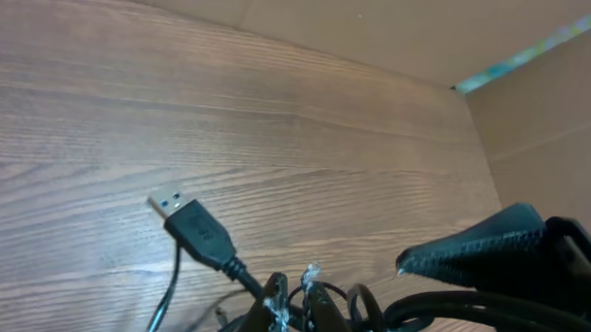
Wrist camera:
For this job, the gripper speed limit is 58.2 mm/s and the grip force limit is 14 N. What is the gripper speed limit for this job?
58.2 mm/s
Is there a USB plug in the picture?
Yes, a USB plug is in view.
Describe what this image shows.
A black cable with a USB plug lies on a wood-grain surface edged by tan, cardboard-like walls, with more black cable and a dark gripper part near the lower right.
Tell which is farther away: the point at <278, 271> or the point at <323, 43>.
point at <323, 43>
Distance of the cardboard wall at <549, 101> from the lens? Measure in cm. Roughly is fine. Leave out the unit.
82
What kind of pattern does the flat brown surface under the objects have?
Wood grain
